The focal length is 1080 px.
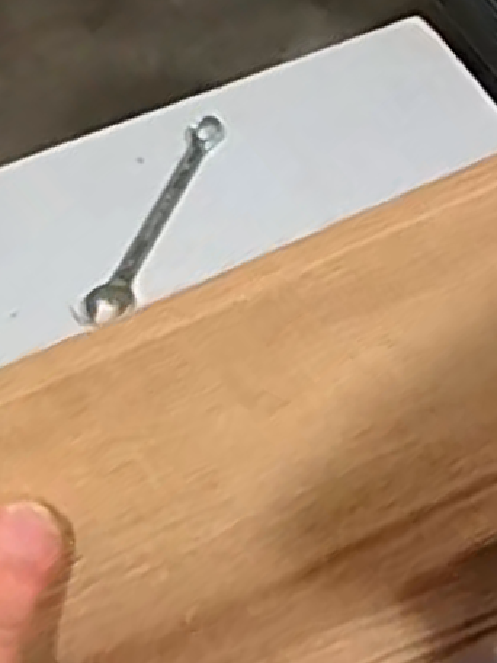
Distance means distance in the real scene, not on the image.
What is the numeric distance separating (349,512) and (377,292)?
0.075 metres

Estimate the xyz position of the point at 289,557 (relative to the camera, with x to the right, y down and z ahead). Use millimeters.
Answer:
(13, 64, 322)

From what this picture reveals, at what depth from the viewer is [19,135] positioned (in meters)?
2.226

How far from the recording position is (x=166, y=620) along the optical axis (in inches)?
12.63

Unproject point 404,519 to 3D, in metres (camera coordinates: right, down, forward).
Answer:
(0.047, 0.055, 0.331)

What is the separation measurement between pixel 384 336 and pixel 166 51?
214.1 cm

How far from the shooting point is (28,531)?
27.2 cm

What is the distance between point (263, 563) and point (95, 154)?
59.9cm

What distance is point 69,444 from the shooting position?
0.273 metres

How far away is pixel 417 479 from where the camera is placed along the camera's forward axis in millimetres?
322

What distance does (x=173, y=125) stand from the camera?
87.8 cm

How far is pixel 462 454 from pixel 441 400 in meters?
0.023

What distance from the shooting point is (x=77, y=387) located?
0.867ft

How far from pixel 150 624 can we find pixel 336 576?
56 millimetres

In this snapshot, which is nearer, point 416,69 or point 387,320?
point 387,320

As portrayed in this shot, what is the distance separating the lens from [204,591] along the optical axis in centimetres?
31.7

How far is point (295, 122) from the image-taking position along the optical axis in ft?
2.930

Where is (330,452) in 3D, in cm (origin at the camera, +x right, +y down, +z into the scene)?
(2.3, 3.3, 30.6)

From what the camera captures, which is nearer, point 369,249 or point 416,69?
point 369,249

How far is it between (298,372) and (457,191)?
0.063 meters
